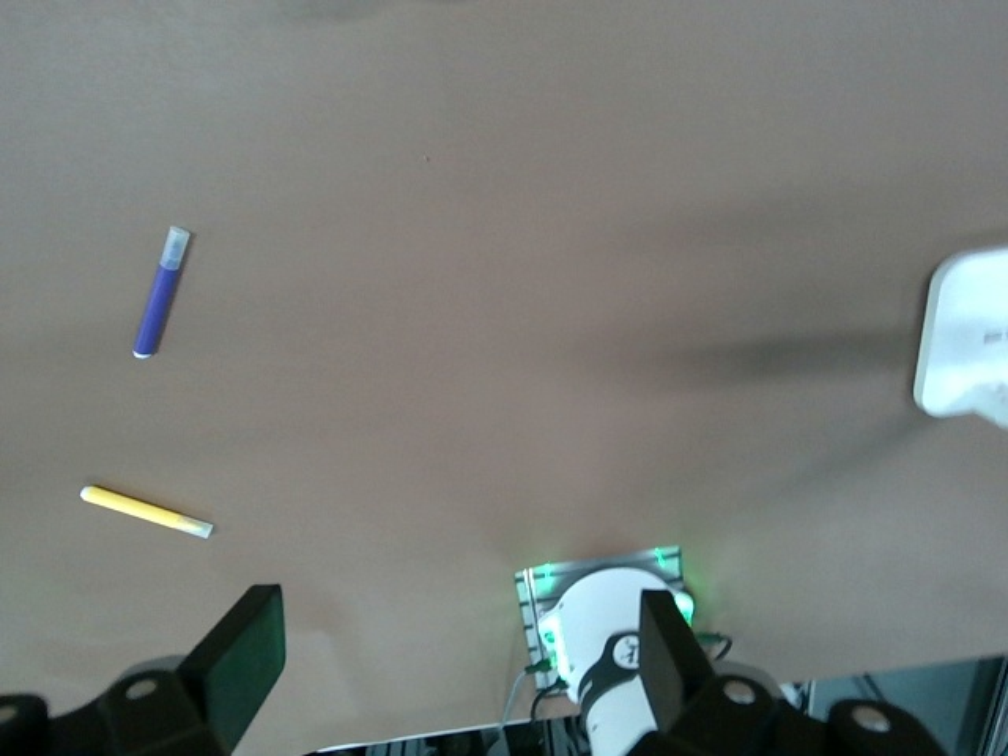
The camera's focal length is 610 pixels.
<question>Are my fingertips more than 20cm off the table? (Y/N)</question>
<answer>Y.</answer>
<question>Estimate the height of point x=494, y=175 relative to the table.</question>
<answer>Measured up from the table, point x=494, y=175 is at 0.0cm.</answer>
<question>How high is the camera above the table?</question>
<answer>The lens's height over the table is 54.7cm.</answer>
